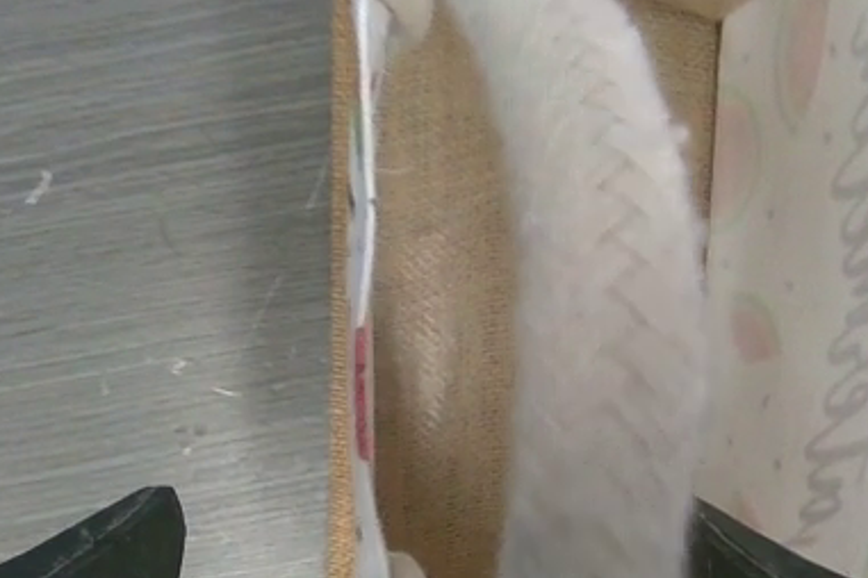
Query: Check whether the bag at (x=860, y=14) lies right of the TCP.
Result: yes
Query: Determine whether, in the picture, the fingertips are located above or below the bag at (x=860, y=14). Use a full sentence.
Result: In the picture, the fingertips are below the bag at (x=860, y=14).
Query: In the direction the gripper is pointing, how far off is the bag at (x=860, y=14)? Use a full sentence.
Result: The remaining forward travel before the fingers are even with the bag at (x=860, y=14) is 132 mm.
